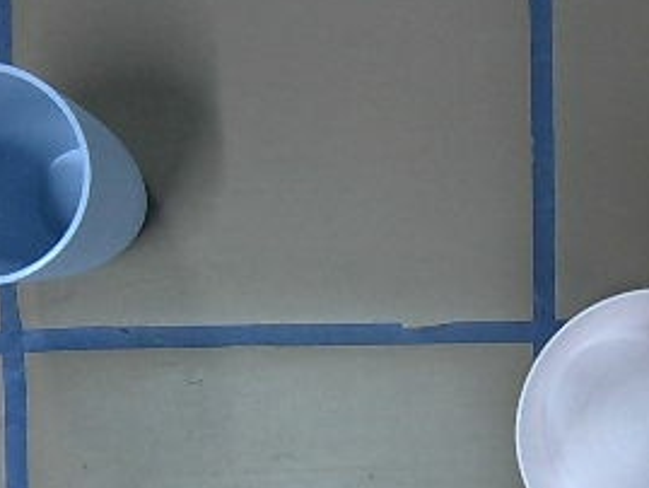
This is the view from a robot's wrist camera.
- Could you estimate how far pixel 242,30 is from the camera?
- 52.2 centimetres
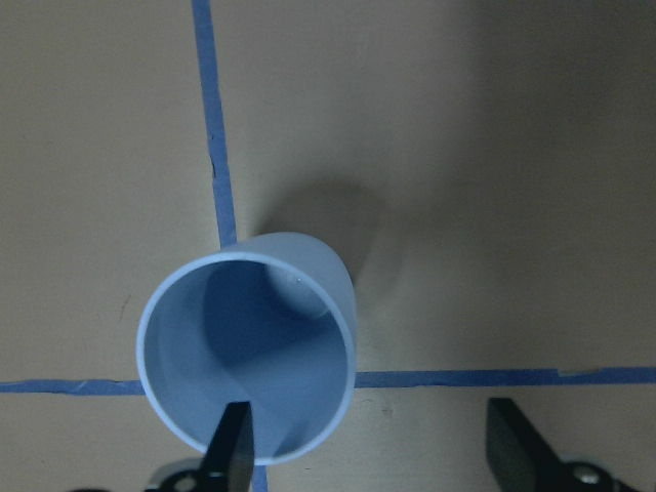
- Could you estimate how far pixel 395,212 is from the camera?
- 25.8 centimetres
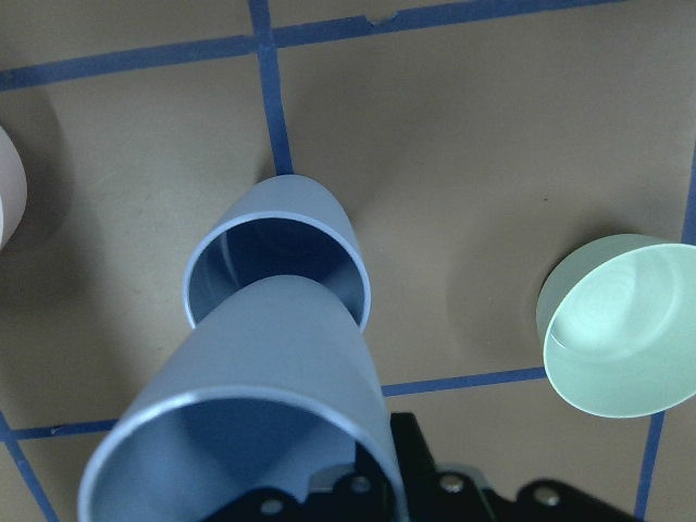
- Could you estimate how far pixel 395,271 is from the camera?
- 32.3 centimetres
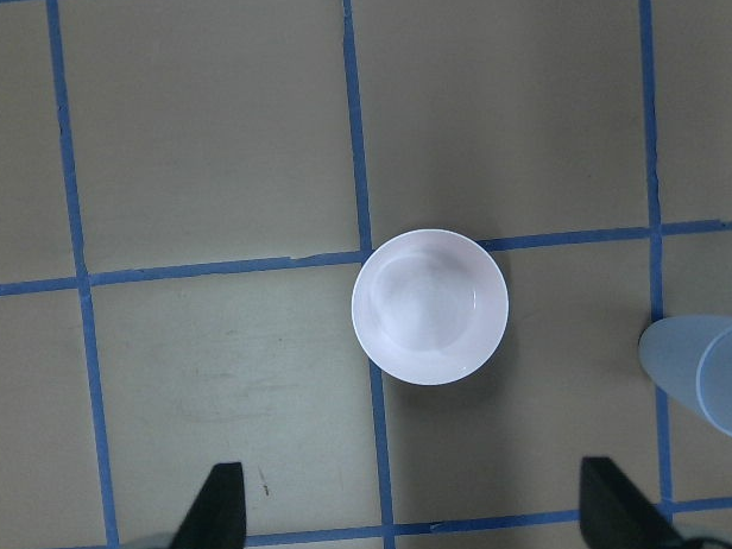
- Could you estimate how far pixel 325,433 is from the camera?
- 47.4 centimetres
